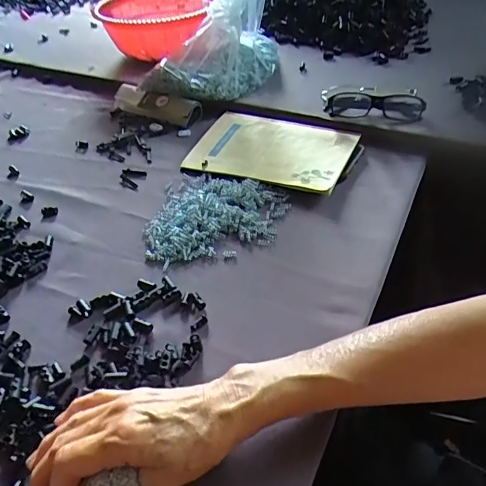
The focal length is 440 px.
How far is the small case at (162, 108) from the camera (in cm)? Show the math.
Endpoints: (114, 96), (200, 117)
Physical size ≈ 14.0 cm
Size in the image = √((200 - 114)² + (117 - 96)²) = 89 px
Depth = focal length × physical size / size in the image = 440 × 14.0 / 89 = 69.2 cm
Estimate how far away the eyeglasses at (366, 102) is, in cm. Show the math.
Endpoints: (325, 105), (425, 109)
Physical size ≈ 13.7 cm
Size in the image = √((425 - 325)² + (109 - 105)²) = 100 px
Depth = focal length × physical size / size in the image = 440 × 13.7 / 100 = 60.3 cm
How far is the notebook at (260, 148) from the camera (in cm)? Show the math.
Endpoints: (200, 138), (346, 165)
Physical size ≈ 19.8 cm
Size in the image = √((346 - 200)² + (165 - 138)²) = 148 px
Depth = focal length × physical size / size in the image = 440 × 19.8 / 148 = 58.9 cm
